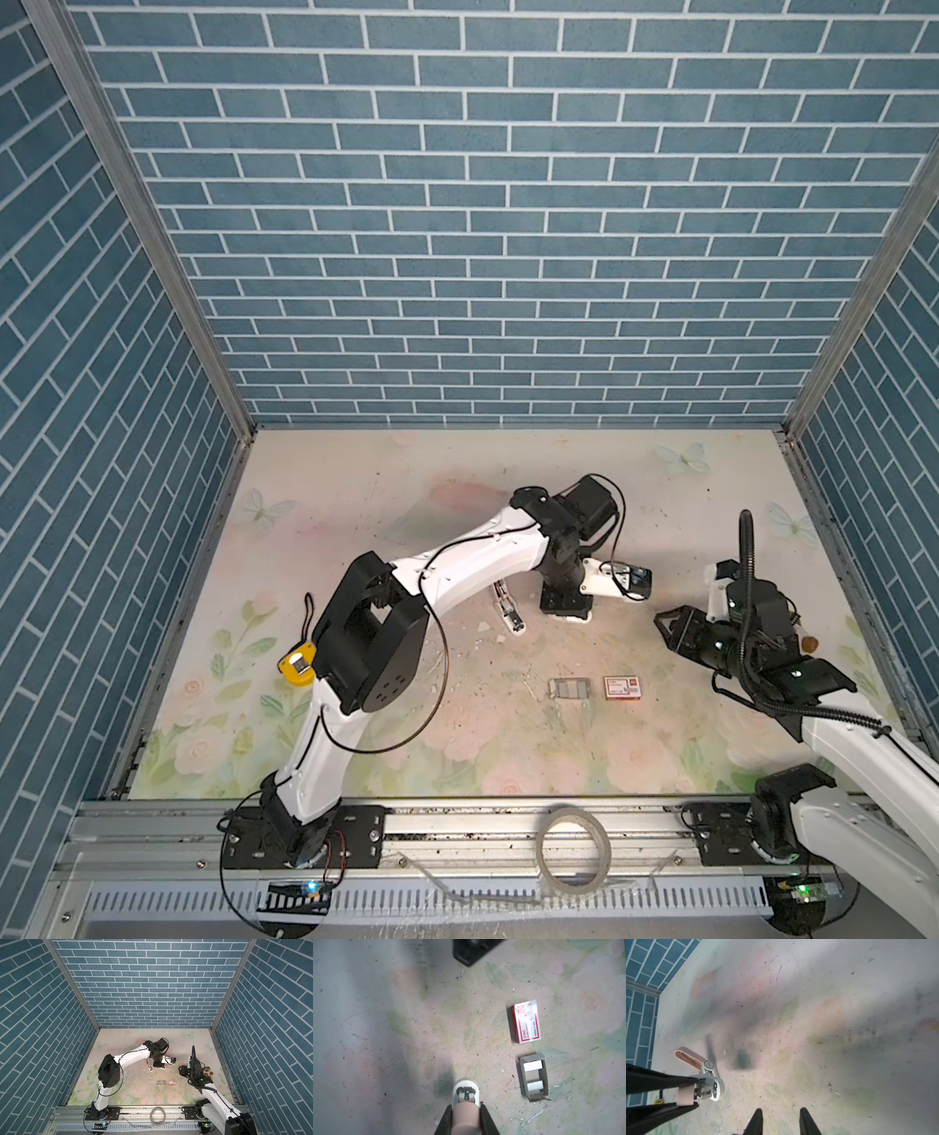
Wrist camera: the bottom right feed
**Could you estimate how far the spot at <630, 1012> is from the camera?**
23.4 inches

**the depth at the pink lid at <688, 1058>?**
10.8 inches

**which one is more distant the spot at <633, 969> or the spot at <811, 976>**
the spot at <633, 969>

